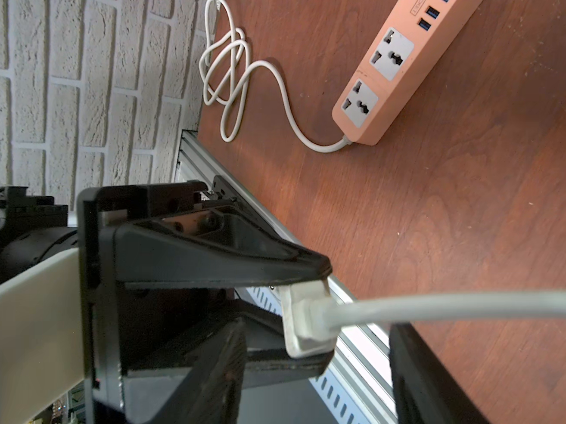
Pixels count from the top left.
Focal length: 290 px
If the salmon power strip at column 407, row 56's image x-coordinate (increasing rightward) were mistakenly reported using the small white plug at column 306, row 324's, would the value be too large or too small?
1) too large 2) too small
2) too small
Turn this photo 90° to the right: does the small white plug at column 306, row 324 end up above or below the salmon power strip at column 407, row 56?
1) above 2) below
1) above
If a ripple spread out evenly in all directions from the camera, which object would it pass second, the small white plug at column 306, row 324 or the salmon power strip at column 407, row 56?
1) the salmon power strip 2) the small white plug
1) the salmon power strip
